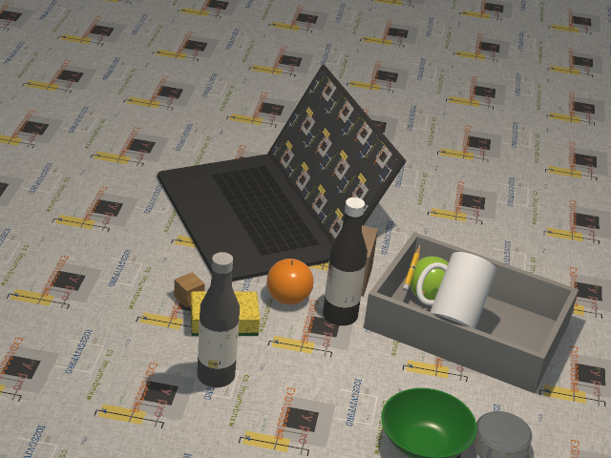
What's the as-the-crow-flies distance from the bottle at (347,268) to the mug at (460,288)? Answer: 0.6 ft
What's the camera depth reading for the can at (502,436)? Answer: 5.9 ft
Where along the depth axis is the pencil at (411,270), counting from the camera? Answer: 6.7 ft
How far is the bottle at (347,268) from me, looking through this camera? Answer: 6.4 ft
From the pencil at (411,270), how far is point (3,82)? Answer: 3.4 ft
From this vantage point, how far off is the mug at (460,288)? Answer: 6.4 ft
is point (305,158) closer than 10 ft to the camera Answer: yes
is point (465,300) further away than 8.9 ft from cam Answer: no
